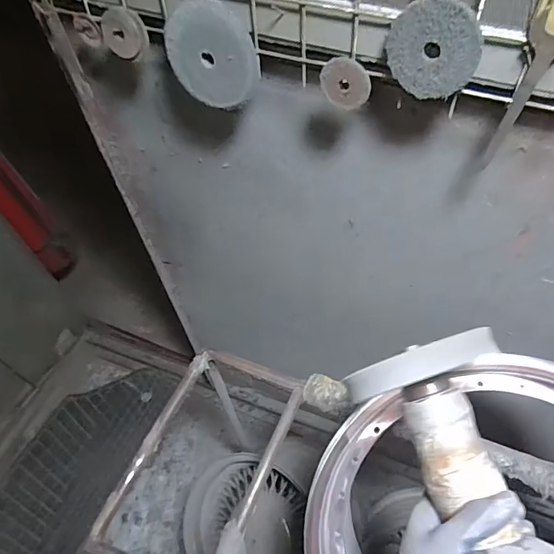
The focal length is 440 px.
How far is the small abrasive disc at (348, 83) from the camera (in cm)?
47.6
